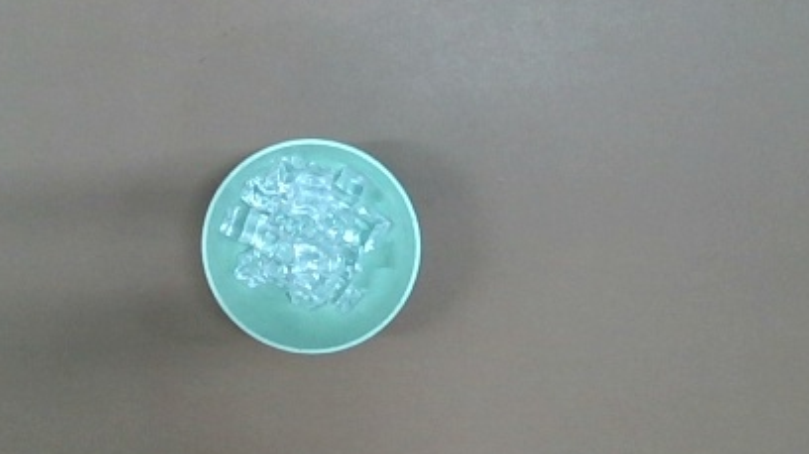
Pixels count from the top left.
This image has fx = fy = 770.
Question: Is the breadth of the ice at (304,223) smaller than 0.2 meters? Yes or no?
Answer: yes

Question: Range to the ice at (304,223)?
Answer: 0.494 meters

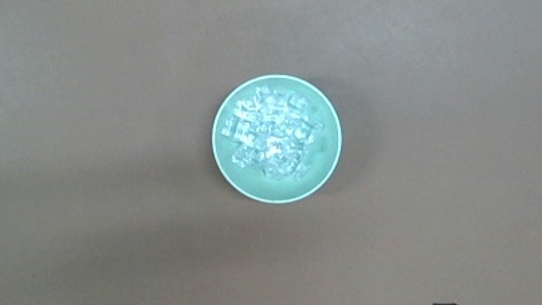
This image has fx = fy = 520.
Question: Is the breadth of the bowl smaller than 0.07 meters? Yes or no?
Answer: no

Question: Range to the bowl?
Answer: 0.566 meters

